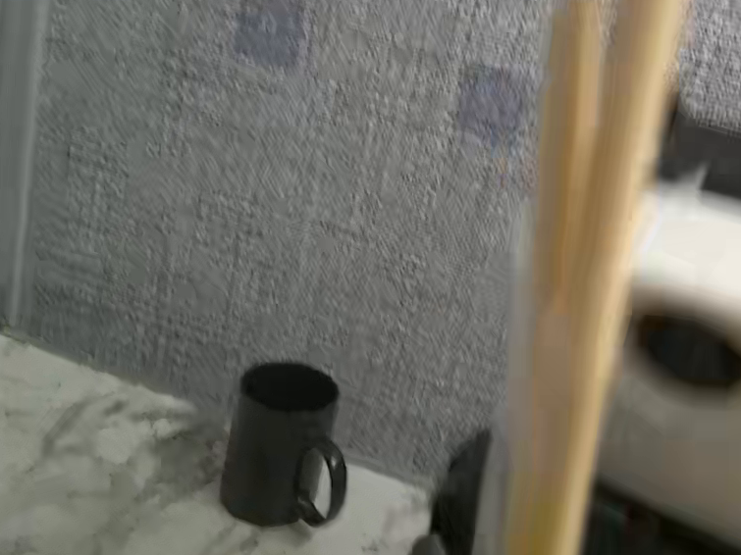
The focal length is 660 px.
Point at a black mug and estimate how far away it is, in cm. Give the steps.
Position in the image: (283, 448)
Endpoints: (229, 443), (333, 443)
Apparent span = 333 − 229 = 104 px
Real span ≈ 8.0 cm
Depth = focal length × real span / apparent span = 660 × 8.0 / 104 = 50.8 cm
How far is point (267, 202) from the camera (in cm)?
67.7
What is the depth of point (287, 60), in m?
0.649
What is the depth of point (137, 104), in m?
0.683
